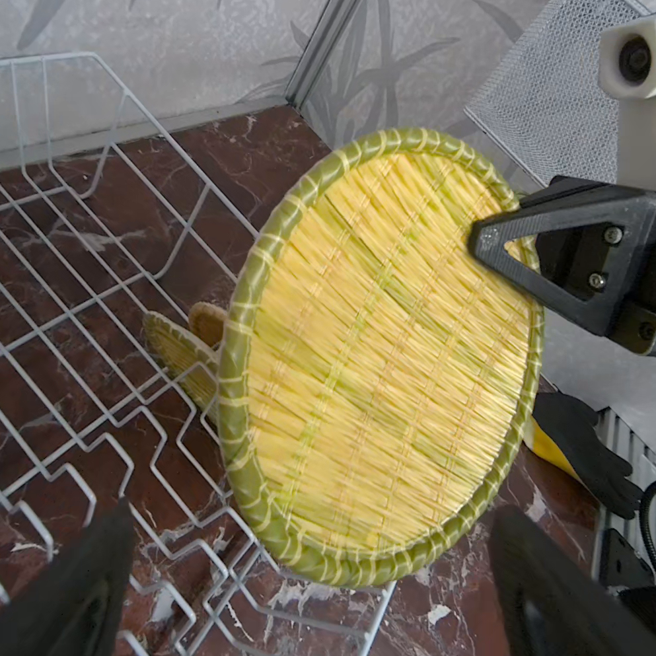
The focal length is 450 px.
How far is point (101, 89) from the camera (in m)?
0.508
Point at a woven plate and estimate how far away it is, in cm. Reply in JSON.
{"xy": [381, 354], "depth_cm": 19.4}
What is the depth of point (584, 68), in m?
0.574
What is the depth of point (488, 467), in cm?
22.9
